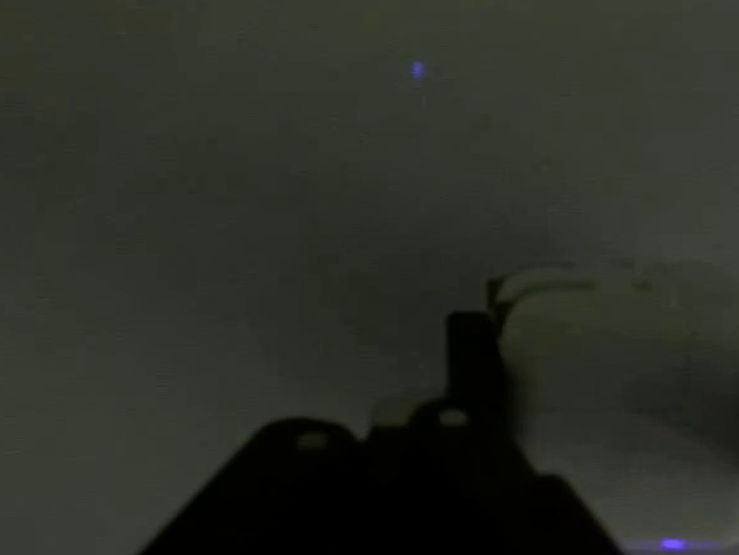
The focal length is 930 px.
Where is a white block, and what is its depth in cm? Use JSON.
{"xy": [642, 454], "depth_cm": 15.0}
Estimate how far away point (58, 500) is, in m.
0.20
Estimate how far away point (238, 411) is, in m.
0.20
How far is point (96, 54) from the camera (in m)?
0.18
